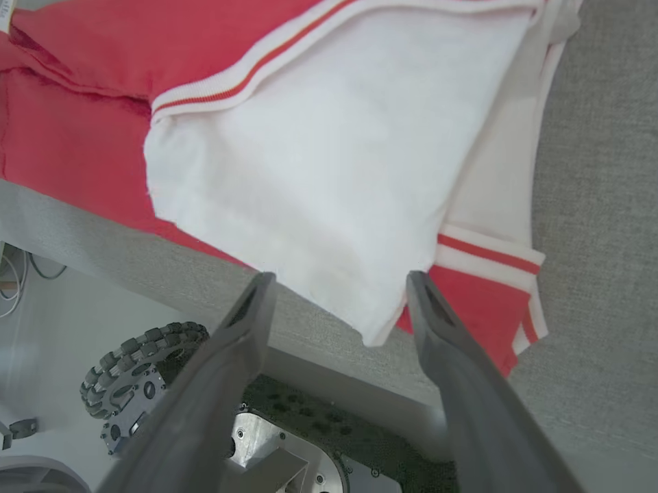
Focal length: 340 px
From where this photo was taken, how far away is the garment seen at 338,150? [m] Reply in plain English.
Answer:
Its depth is about 0.127 meters.
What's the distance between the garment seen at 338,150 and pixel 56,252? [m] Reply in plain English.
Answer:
About 0.301 meters, straight-line.
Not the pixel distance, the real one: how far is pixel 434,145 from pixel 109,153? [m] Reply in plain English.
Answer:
That's roughly 0.198 meters.
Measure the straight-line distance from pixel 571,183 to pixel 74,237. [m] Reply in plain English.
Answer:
Best guess: 0.334 meters.
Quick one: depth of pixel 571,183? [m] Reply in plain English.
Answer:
0.109 meters, roughly.
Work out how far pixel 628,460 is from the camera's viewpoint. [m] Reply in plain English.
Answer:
About 0.119 meters.
